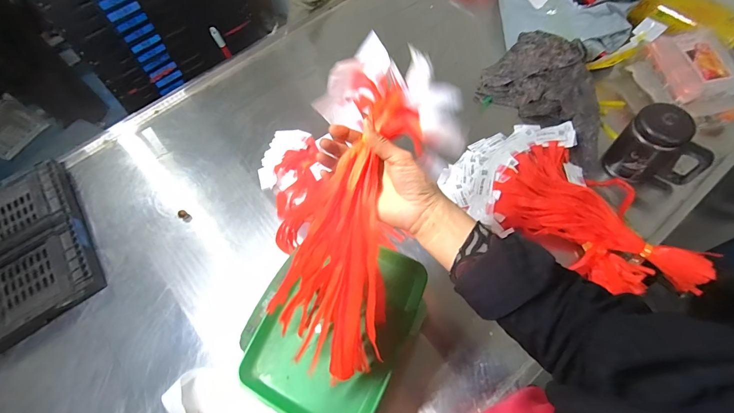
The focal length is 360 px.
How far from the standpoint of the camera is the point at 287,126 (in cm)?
95.5

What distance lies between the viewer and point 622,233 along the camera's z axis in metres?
0.656

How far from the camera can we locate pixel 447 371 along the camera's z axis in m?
0.626

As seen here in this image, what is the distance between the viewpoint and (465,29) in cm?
123.3

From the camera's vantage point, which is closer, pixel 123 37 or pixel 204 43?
pixel 123 37

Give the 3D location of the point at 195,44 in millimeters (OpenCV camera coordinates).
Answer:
(-634, -599, 1313)

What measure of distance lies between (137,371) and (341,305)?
1.614 ft

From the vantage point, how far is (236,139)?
0.942 m

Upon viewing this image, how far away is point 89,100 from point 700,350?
8.418ft

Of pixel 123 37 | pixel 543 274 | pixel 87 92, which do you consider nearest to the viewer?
pixel 543 274

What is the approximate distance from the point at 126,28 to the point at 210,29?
25.4cm

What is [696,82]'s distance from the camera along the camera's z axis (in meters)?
0.718

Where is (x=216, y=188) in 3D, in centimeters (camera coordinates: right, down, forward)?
(-36.9, -4.3, 87.1)

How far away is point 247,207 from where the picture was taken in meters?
0.843

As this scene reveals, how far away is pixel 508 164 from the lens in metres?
0.730

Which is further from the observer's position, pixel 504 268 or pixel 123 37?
pixel 123 37

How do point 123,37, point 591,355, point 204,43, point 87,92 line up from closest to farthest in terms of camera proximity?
point 591,355 < point 123,37 < point 204,43 < point 87,92

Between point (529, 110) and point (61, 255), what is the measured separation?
111.0 centimetres

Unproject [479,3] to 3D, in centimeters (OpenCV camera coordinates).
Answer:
(36.5, -65.6, 115.1)

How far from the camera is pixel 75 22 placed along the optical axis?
1055mm

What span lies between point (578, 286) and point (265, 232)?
2.115 feet

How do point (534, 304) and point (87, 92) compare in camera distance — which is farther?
point (87, 92)

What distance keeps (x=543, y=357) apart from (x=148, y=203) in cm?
88.9
